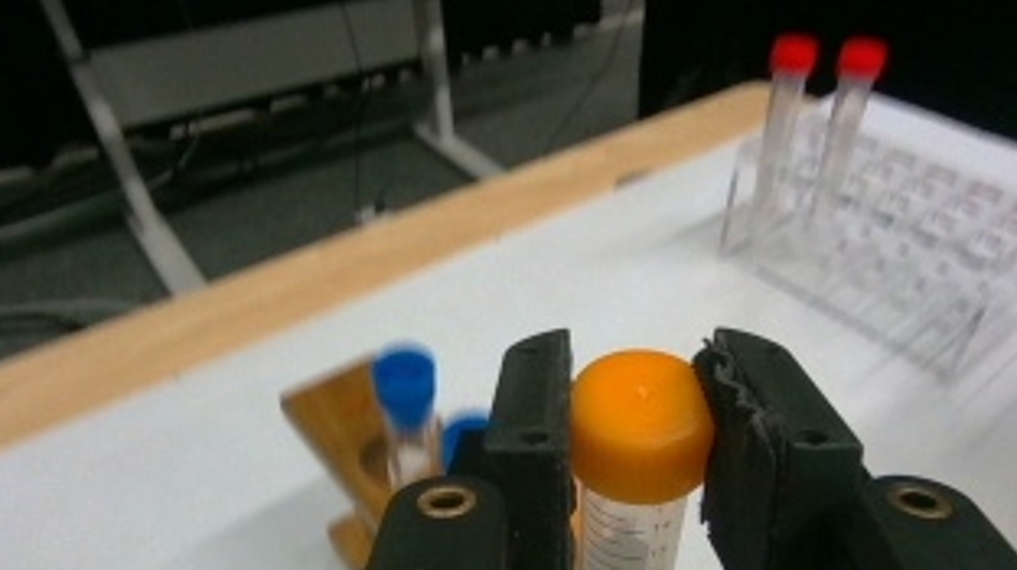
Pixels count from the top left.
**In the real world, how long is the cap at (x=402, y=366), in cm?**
2.1 cm

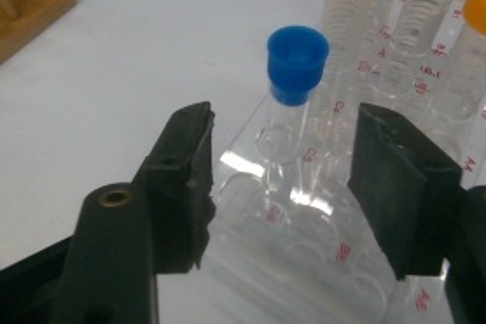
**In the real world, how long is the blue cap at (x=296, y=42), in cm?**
2.2 cm

